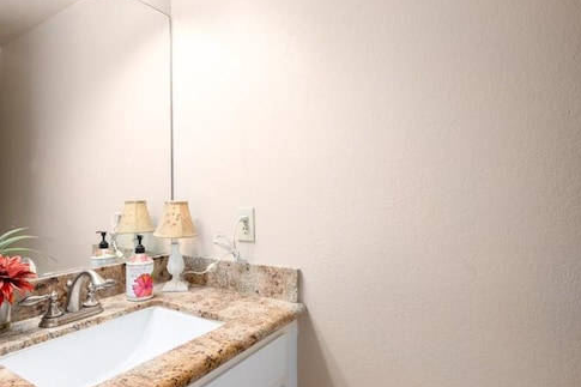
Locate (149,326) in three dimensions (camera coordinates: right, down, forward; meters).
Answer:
(-0.46, 0.43, 1.13)

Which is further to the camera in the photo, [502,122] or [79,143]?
[79,143]

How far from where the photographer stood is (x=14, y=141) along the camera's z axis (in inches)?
38.2

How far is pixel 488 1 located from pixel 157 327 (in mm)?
1305

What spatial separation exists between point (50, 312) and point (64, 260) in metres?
0.19

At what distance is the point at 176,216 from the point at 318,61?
706 mm

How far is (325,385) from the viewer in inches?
44.5

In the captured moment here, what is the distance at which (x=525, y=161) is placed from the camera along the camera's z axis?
881 millimetres

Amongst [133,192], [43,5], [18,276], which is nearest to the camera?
[18,276]

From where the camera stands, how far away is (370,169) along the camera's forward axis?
3.43 ft

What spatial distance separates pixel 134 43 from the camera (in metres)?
1.33

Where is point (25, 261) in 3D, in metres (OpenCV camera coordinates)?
(-0.75, 0.19, 0.96)

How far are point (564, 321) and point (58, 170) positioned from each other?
143 centimetres

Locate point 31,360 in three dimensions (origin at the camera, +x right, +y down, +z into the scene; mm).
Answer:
(-634, 407, 832)

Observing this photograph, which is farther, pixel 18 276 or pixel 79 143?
pixel 79 143

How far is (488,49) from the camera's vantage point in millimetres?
910

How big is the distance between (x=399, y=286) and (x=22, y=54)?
1.28 meters

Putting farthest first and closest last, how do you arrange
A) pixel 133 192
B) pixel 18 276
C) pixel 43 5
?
pixel 133 192, pixel 43 5, pixel 18 276

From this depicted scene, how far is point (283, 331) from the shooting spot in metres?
1.10

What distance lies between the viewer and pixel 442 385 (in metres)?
0.98

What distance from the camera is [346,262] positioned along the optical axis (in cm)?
108

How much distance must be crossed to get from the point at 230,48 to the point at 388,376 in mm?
1174
